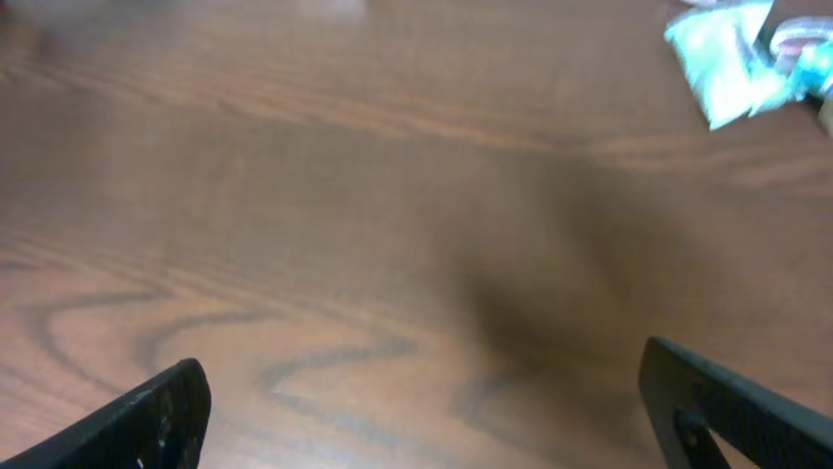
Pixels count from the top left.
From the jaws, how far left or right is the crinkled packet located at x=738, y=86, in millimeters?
right: 267
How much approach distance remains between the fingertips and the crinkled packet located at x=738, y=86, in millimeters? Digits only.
294
